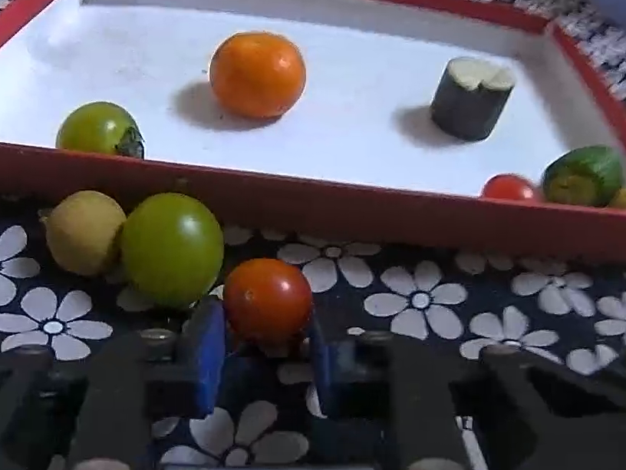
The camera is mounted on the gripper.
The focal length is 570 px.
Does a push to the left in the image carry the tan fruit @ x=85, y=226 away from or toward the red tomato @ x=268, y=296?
away from
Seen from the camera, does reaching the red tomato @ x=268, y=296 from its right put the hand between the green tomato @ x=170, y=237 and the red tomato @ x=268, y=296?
no
